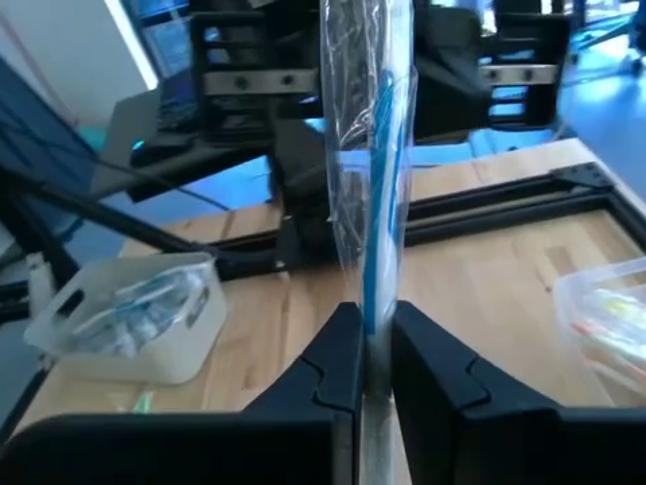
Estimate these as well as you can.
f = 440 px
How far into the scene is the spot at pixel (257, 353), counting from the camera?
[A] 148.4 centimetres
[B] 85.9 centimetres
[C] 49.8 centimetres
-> C
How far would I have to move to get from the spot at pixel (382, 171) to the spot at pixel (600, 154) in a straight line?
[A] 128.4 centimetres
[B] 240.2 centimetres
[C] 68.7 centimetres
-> B
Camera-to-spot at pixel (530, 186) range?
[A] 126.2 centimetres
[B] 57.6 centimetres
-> B
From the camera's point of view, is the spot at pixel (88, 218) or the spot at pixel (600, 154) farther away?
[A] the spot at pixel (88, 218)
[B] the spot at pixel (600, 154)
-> B
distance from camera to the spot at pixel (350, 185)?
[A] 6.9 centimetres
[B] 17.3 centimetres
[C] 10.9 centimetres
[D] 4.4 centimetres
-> C
